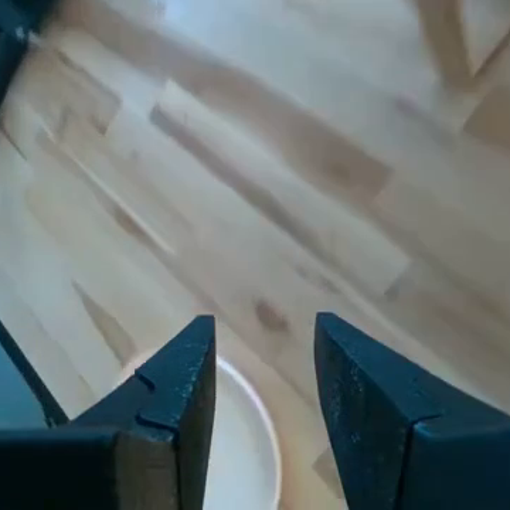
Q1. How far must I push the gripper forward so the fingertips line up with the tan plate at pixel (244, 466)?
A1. 210 millimetres.

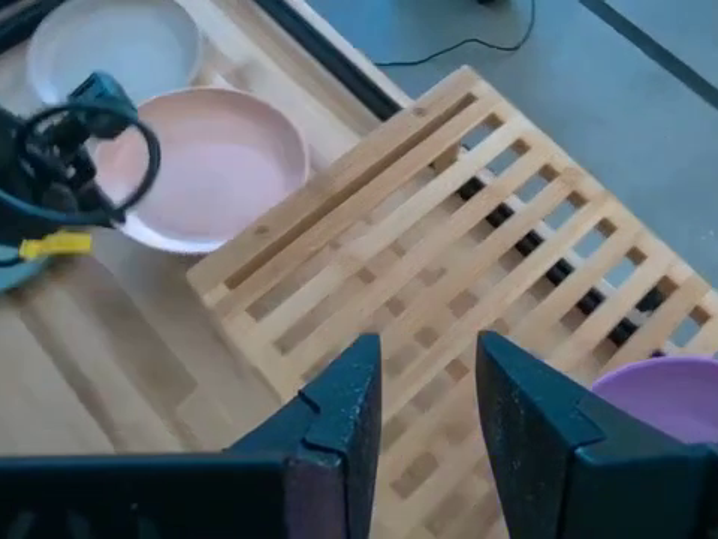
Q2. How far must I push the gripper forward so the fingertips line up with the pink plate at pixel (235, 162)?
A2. 416 millimetres.

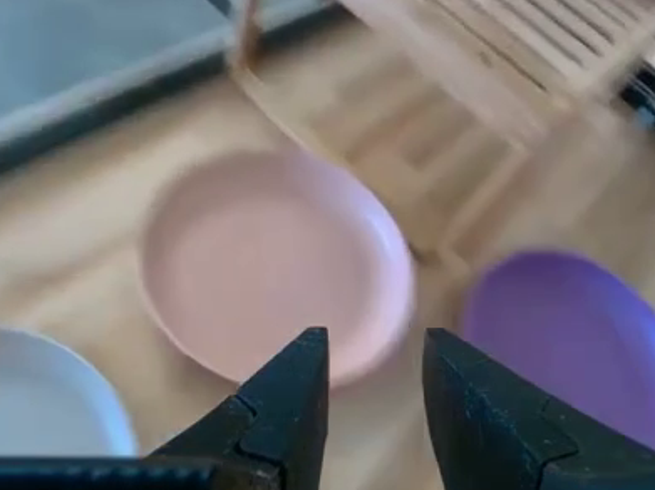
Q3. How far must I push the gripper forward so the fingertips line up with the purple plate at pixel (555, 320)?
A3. 312 millimetres.

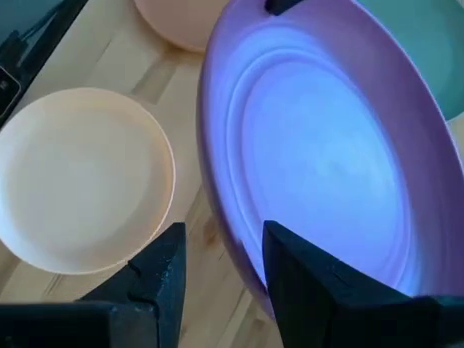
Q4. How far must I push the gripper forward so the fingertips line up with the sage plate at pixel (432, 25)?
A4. 325 millimetres.

